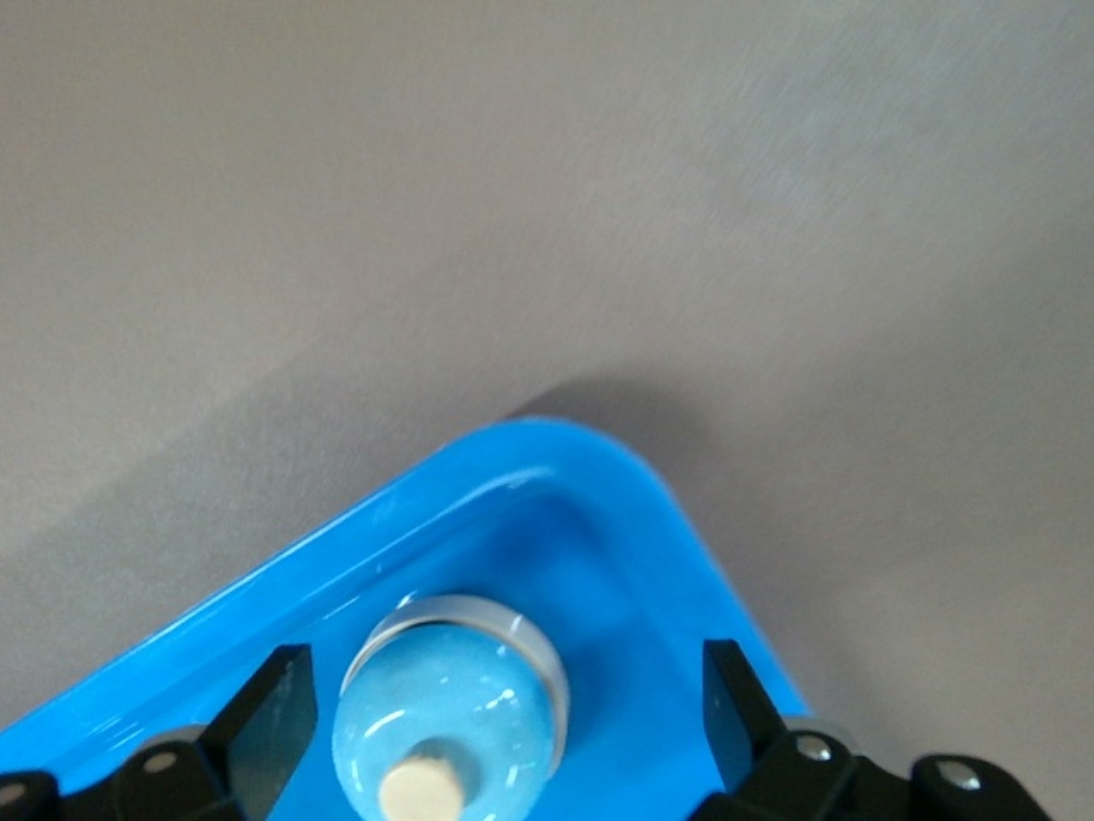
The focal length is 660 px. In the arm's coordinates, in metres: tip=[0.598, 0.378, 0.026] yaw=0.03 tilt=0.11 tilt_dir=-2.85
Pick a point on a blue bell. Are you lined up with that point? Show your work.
Blue bell: pixel (450, 707)
Spot straight below the gripper: (517, 624)
Offset right in the image: about -0.012 m
Offset up in the image: about -0.011 m
Image right, in the arm's axes = (cos(yaw), sin(yaw)) = (cos(0.03), sin(0.03)) = (1.000, 0.030)
Image up, in the arm's axes = (-sin(yaw), cos(yaw)) = (-0.030, 1.000)
Move = offset right * image right + offset up * image up = -0.012 * (1.000, 0.030) + (-0.011) * (-0.030, 1.000) = (-0.012, -0.011) m
Goal = tip + move = (0.598, 0.378) + (-0.012, -0.011) = (0.586, 0.367) m
Length of the move = sqrt((-0.012)^2 + (-0.011)^2) = 0.016 m
Lined up (within 0.02 m)? 0.016 < 0.02, so yes
